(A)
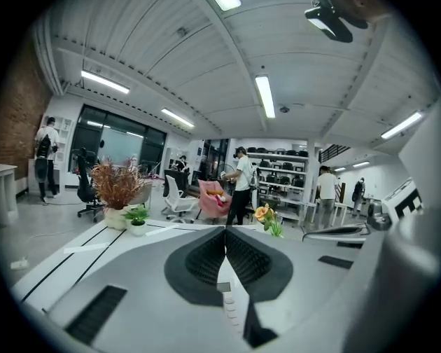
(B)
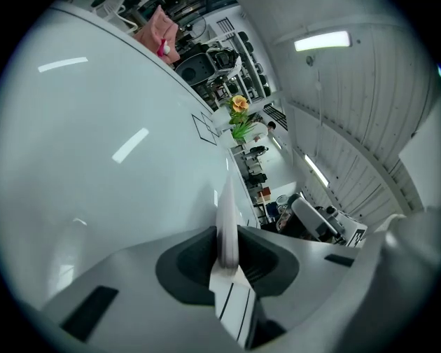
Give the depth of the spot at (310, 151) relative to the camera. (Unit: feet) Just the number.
9.2

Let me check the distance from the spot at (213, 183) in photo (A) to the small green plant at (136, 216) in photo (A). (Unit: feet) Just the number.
7.3

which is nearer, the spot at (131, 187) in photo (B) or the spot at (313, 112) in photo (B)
spot at (131, 187) in photo (B)

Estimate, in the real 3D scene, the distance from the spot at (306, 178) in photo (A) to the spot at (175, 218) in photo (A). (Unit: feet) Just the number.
11.5

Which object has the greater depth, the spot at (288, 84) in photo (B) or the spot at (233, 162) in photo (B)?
spot at (288, 84) in photo (B)

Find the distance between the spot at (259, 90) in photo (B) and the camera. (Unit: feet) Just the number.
7.6

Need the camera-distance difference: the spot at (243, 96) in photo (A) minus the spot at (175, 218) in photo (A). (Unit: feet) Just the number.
0.9

